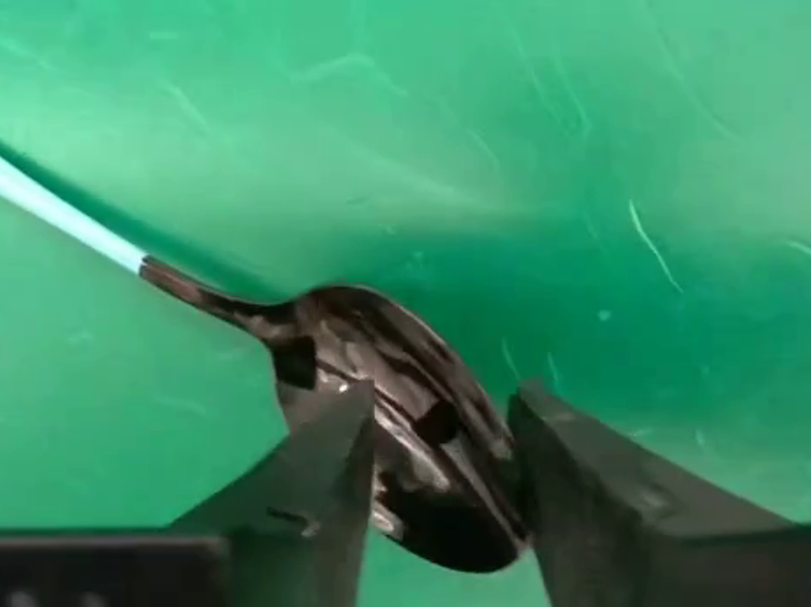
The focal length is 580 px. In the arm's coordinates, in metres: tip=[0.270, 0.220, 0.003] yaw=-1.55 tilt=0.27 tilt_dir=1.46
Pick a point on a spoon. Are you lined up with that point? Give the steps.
Spoon: at (342, 336)
Going straight down, the gripper lands at: (455, 409)
Error right in the image ~ -0.021 m
Error up in the image ~ 0.014 m
Image right, in the arm's axes = (cos(yaw), sin(yaw)) = (cos(-1.55), sin(-1.55)) = (0.021, -1.000)
Image up, in the arm's axes = (-sin(yaw), cos(yaw)) = (1.000, 0.021)
Move = error right * image right + error up * image up = -0.021 * (0.021, -1.000) + 0.014 * (1.000, 0.021) = (0.014, 0.021) m
Target = tip + move = (0.270, 0.220) + (0.014, 0.021) = (0.284, 0.241) m
Length of the move = sqrt(0.014**2 + 0.021**2) = 0.025 m
Lined up (within 0.02 m)? 0.025 >= 0.02, so no
